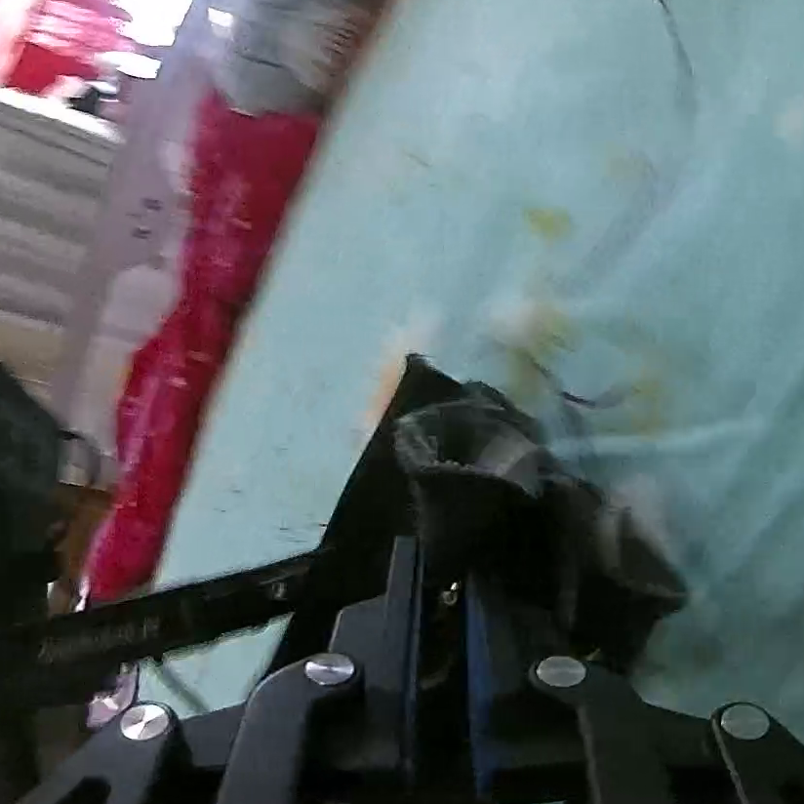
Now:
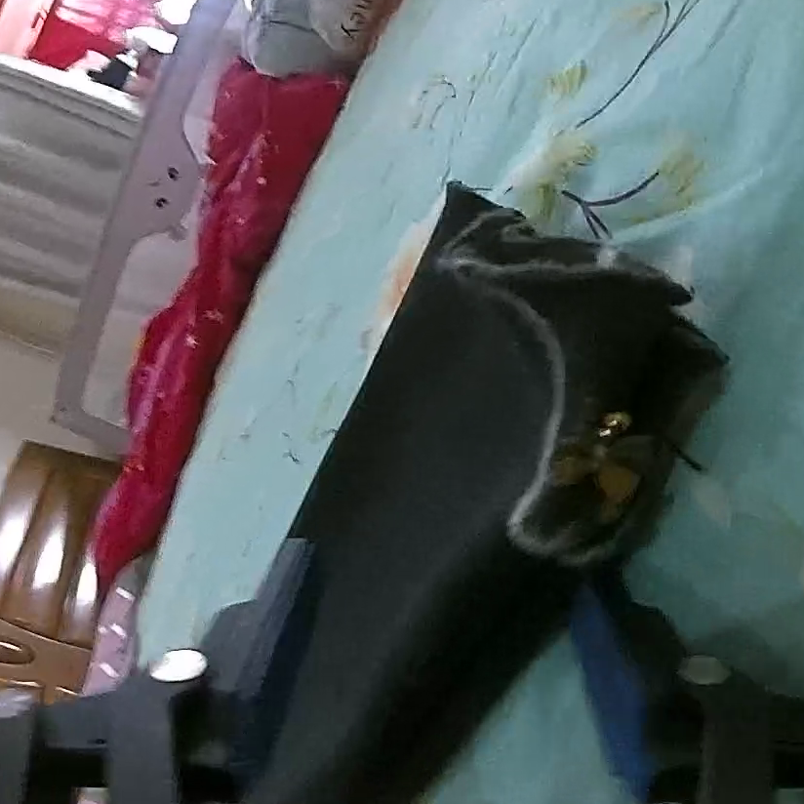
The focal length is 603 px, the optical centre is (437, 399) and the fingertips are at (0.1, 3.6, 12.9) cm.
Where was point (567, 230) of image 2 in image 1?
[540, 410]
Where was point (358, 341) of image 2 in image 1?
[346, 434]
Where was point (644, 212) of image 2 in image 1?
[614, 423]
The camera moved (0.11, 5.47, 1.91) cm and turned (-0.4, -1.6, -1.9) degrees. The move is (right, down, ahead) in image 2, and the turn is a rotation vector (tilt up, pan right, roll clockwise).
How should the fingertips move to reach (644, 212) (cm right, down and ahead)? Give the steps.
Match in image 1: (614, 423)
Lens distortion: too large to triangulate
Depth by eye ≈ 13.8 cm
Right of the camera ≈ 5.1 cm
Down from the camera ≈ -4.6 cm
Offset = (right, down, depth) − fingertips = (5.1, -4.6, 13.8) − (0.1, 3.6, 12.9) = (5.0, -8.2, 0.9) cm
Would closing now pinch that exact spot? no
